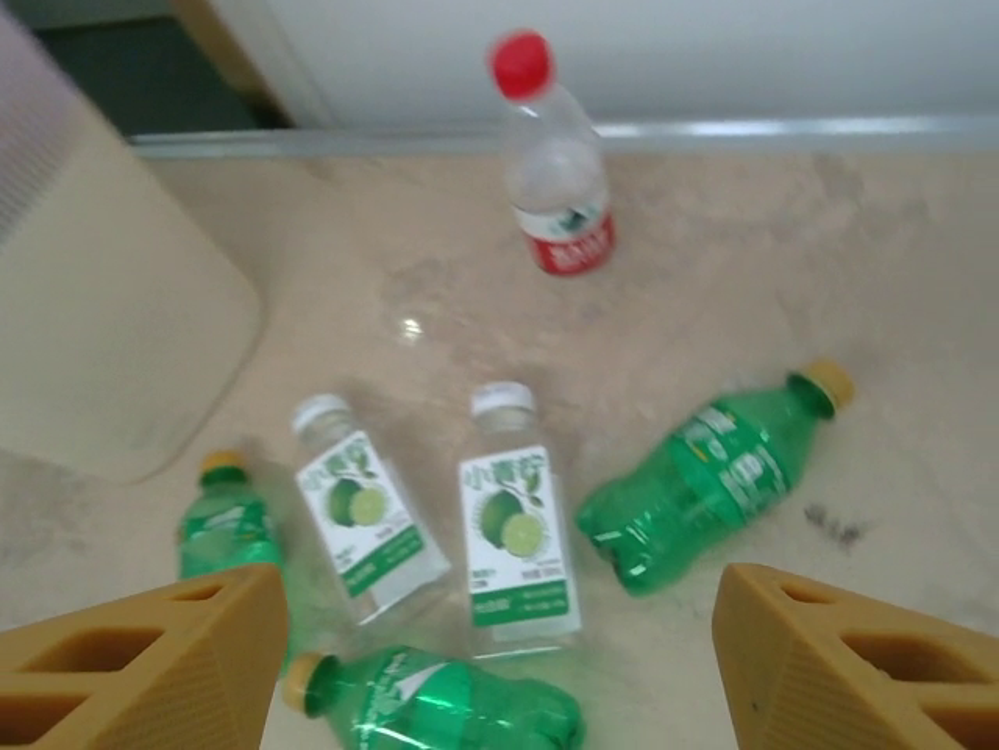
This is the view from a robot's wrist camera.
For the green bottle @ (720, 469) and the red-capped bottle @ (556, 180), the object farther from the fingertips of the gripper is the red-capped bottle.
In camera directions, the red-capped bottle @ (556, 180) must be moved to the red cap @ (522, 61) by 2 centimeters left, 4 centimeters up and 6 centimeters back.
